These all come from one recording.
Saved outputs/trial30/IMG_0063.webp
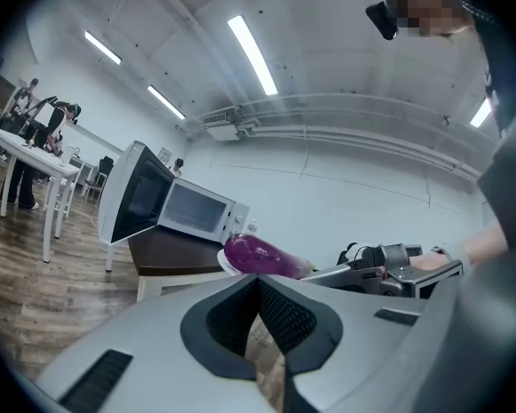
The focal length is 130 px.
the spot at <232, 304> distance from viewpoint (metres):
0.07
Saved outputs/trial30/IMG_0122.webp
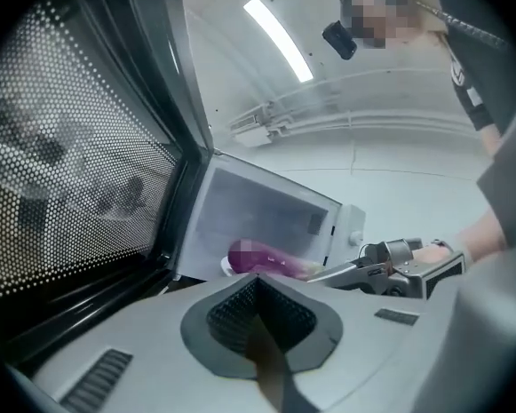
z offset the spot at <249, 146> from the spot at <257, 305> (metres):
3.31
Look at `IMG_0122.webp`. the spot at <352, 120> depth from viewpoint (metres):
1.56
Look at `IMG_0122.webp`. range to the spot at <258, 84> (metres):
2.00
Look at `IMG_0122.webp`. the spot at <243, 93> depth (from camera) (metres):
2.35
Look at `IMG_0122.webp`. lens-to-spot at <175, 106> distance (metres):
0.08
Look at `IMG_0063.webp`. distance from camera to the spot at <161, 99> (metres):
2.21
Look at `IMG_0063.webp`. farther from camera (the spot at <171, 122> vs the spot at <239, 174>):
spot at <171, 122>
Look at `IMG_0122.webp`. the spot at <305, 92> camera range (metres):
1.98
